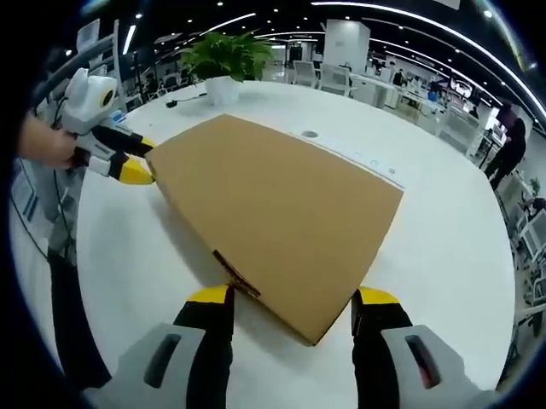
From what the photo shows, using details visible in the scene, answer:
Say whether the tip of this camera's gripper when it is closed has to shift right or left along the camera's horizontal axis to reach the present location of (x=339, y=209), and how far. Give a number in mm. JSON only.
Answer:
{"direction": "right", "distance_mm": 27}

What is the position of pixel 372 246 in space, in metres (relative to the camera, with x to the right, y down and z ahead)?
(0.057, 0.026, 0.107)

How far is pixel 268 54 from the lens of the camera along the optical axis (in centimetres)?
48.9

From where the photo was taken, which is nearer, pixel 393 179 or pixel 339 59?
pixel 393 179

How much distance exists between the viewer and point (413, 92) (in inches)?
124.77

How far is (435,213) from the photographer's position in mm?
259

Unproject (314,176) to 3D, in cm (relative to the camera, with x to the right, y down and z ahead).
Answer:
(2.4, -2.6, 15.1)

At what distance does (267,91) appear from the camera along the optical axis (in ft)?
2.546

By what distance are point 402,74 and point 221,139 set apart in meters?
5.706

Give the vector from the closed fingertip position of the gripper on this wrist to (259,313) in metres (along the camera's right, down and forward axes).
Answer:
(-0.038, 0.053, 0.031)

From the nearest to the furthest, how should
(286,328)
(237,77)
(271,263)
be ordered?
1. (271,263)
2. (286,328)
3. (237,77)

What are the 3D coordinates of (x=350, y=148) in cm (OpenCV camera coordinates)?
(14.8, -13.7, 38.5)

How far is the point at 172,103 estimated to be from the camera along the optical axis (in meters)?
0.708

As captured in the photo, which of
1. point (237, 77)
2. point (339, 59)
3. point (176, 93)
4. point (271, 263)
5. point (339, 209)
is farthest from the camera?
point (339, 59)

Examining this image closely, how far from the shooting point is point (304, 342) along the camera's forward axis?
0.139m

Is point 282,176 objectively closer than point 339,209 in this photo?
No

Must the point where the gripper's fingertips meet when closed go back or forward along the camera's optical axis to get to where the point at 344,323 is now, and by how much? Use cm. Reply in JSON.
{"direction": "forward", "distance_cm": 2.4}

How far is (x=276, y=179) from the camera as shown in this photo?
150mm

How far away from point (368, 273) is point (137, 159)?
0.569 m

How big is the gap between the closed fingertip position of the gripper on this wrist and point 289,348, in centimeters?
8.2

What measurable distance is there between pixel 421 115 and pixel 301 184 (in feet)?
9.587

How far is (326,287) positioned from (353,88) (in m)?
2.900

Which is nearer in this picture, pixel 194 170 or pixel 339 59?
pixel 194 170

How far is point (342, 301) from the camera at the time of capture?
84mm

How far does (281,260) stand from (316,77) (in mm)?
3074

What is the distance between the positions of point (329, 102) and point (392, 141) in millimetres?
360

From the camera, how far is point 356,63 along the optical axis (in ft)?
11.422
